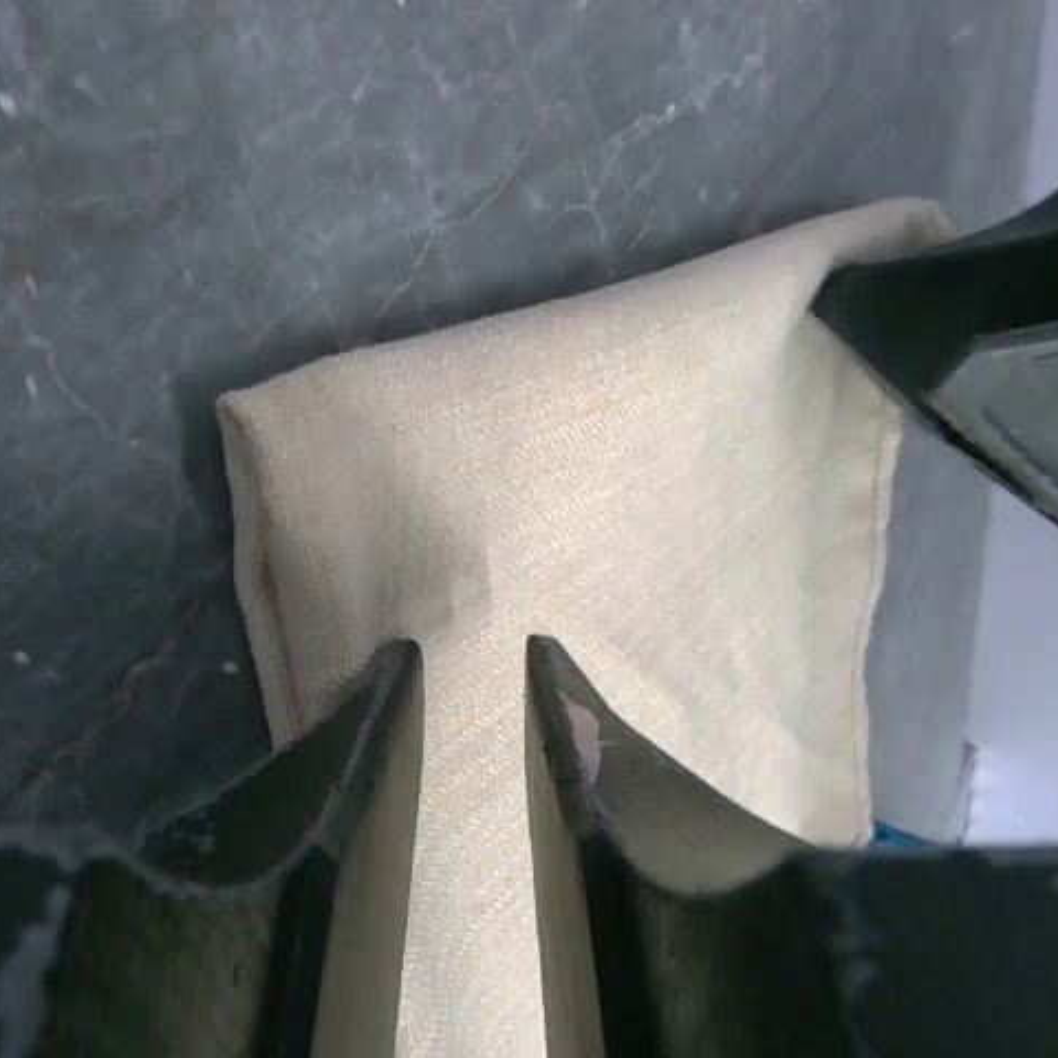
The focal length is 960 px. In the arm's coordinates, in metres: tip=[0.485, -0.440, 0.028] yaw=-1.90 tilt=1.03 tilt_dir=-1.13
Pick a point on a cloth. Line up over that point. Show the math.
Cloth: pixel (583, 472)
Spot straight below the gripper: (431, 640)
Offset right in the picture ≈ 0.040 m
Offset up in the picture ≈ 0.022 m
Picture right, in the arm's axes = (cos(yaw), sin(yaw)) = (cos(-1.90), sin(-1.90)) = (-0.323, -0.946)
Picture up, in the arm's axes = (-sin(yaw), cos(yaw)) = (0.946, -0.323)
Move = offset right × picture right + offset up × picture up = 0.040 × (-0.323, -0.946) + 0.022 × (0.946, -0.323) = (0.008, -0.045) m
Goal = tip + move = (0.485, -0.440) + (0.008, -0.045) = (0.493, -0.485) m
Length of the move = √(0.008² + (-0.045)²) = 0.046 m
Lined up before moving (within 0.02 m)? 0.046 ≥ 0.02, so no
